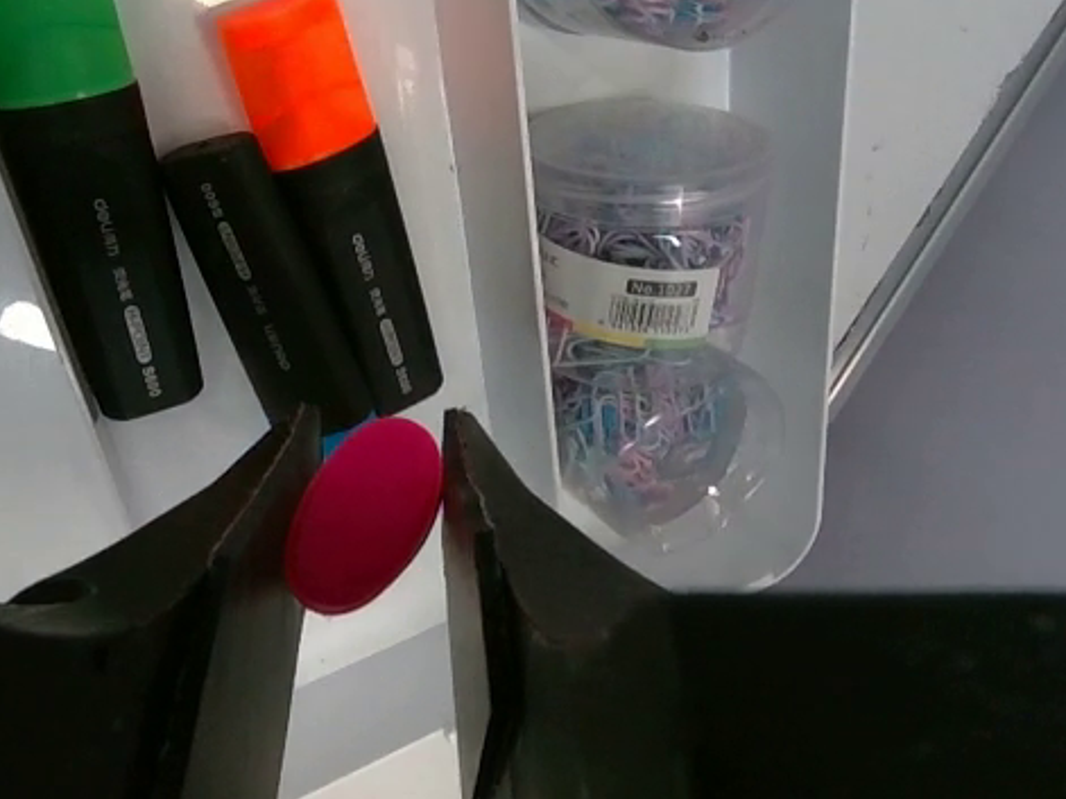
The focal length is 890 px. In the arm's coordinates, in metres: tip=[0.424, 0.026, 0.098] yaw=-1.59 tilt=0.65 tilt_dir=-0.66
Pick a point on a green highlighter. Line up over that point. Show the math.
Green highlighter: at (41, 21)
Going straight down, the gripper lands at: (283, 314)
Error right in the image ≈ -0.042 m
Error up in the image ≈ 0.062 m
Image right, in the arm's axes = (cos(yaw), sin(yaw)) = (cos(-1.59), sin(-1.59)) = (-0.019, -1.000)
Image up, in the arm's axes = (-sin(yaw), cos(yaw)) = (1.000, -0.019)
Move = error right * image right + error up * image up = -0.042 * (-0.019, -1.000) + 0.062 * (1.000, -0.019) = (0.063, 0.041) m
Target = tip + move = (0.424, 0.026) + (0.063, 0.041) = (0.487, 0.067) m
Length of the move = sqrt(0.063^2 + 0.041^2) = 0.075 m
Lined up before the move (within 0.02 m)? 0.075 >= 0.02, so no
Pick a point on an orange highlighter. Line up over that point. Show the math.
Orange highlighter: at (288, 44)
Going straight down, the gripper lands at: (283, 314)
Error right in the image ≈ 0.005 m
Error up in the image ≈ 0.057 m
Image right, in the arm's axes = (cos(yaw), sin(yaw)) = (cos(-1.59), sin(-1.59)) = (-0.019, -1.000)
Image up, in the arm's axes = (-sin(yaw), cos(yaw)) = (1.000, -0.019)
Move = error right * image right + error up * image up = 0.005 * (-0.019, -1.000) + 0.057 * (1.000, -0.019) = (0.057, -0.006) m
Target = tip + move = (0.424, 0.026) + (0.057, -0.006) = (0.481, 0.020) m
Length of the move = sqrt(0.057^2 + (-0.006)^2) = 0.057 m
Lined up before the move (within 0.02 m)? 0.057 >= 0.02, so no
